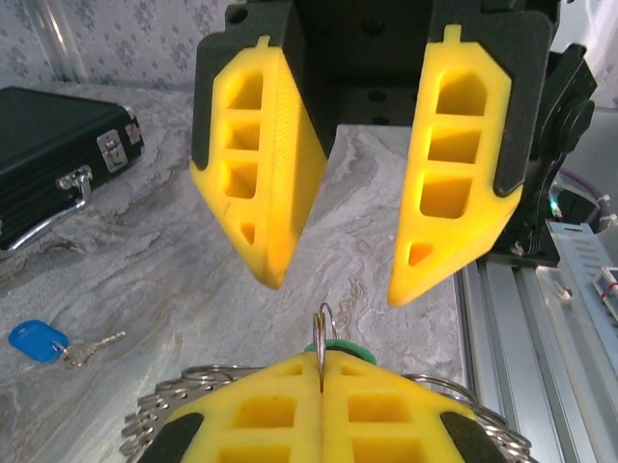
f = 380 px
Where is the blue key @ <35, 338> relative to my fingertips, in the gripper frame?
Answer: left: 19.8 cm, down: 10.8 cm, forward: 13.3 cm
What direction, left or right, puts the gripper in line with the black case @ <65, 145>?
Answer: left
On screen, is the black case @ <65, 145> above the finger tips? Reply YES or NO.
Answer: YES
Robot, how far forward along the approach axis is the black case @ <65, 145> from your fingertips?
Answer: about 28.9 cm
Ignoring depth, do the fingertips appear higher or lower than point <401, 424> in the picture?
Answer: higher
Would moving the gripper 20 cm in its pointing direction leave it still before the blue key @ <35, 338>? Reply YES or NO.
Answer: NO
